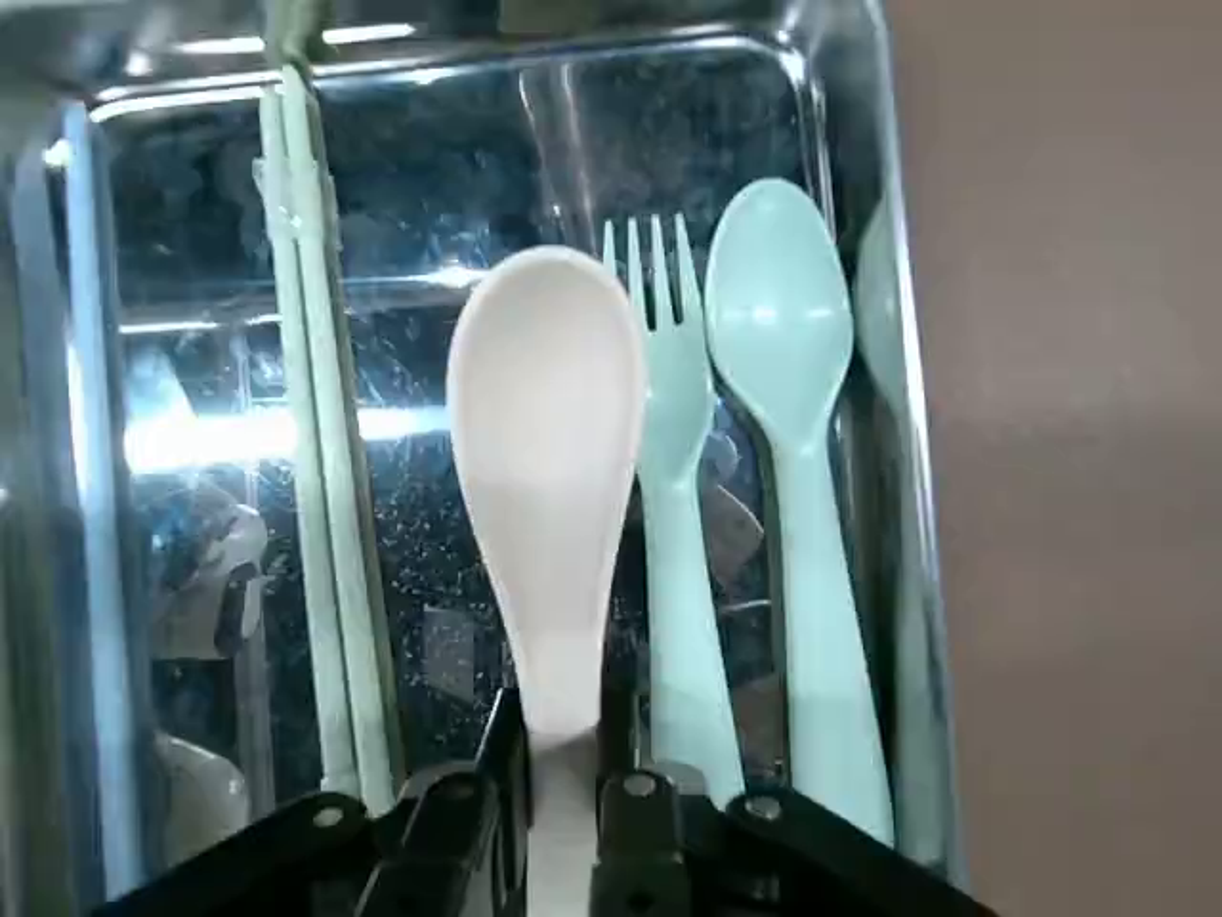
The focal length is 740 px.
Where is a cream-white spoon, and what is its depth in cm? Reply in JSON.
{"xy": [548, 461], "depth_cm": 14.0}
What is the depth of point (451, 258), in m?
0.178
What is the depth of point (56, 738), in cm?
17.2
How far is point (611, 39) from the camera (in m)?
0.176
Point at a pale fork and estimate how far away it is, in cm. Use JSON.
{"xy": [669, 497], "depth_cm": 17.0}
